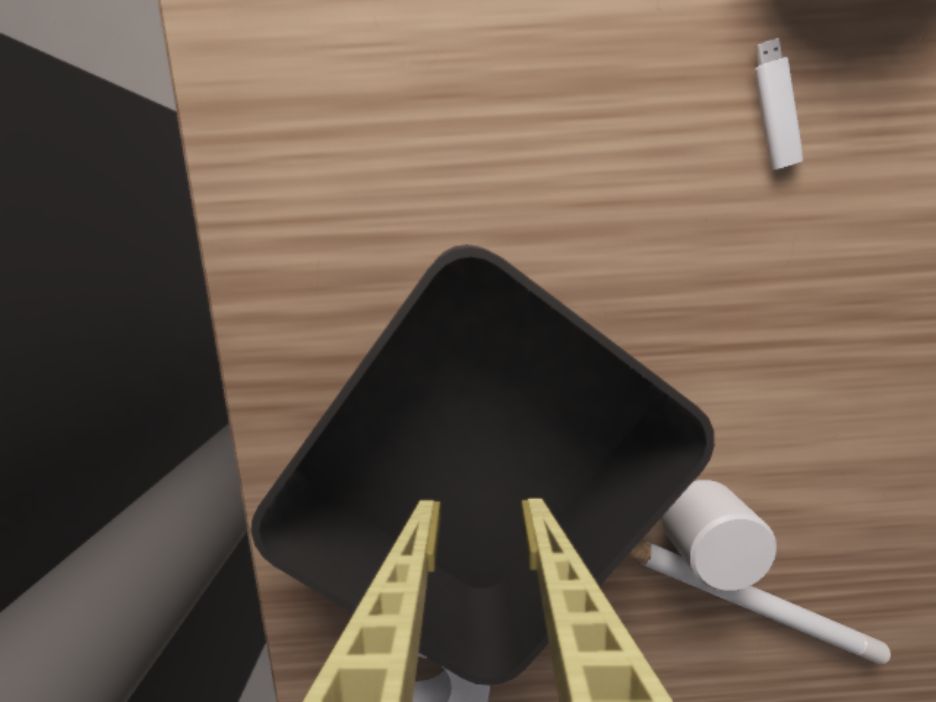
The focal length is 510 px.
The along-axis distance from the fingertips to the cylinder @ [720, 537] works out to 0.037m.
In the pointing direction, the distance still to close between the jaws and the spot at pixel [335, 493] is 0.058m.
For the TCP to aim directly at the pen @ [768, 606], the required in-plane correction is 0.126m right and 0.081m down.
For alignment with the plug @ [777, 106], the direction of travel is right.
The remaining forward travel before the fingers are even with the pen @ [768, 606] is 0.058m.
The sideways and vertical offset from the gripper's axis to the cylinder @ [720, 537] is 0.090m right and 0.034m down.
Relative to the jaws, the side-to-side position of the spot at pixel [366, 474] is 0.046m left.
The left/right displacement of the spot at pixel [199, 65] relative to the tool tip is 0.098m left.
